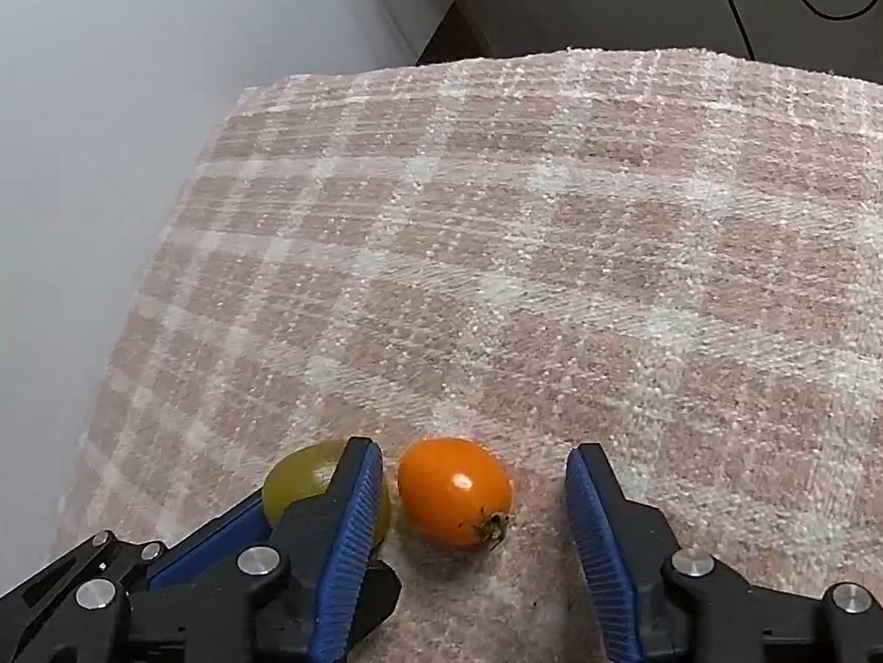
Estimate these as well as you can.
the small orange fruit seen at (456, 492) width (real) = 2.7 cm.
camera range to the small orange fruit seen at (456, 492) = 12.0 cm.
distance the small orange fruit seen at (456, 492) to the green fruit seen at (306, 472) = 3.8 cm.
